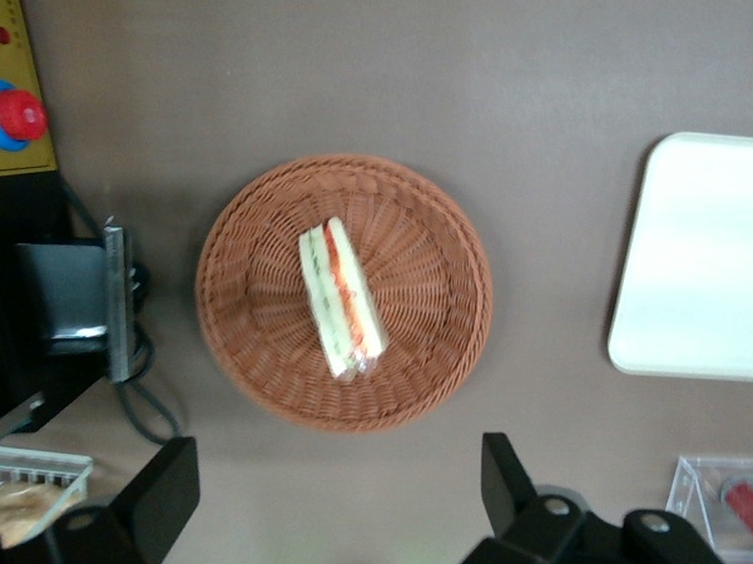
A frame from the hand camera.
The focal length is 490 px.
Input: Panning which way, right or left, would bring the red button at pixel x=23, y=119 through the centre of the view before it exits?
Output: left
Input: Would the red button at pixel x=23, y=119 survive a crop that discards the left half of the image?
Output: no
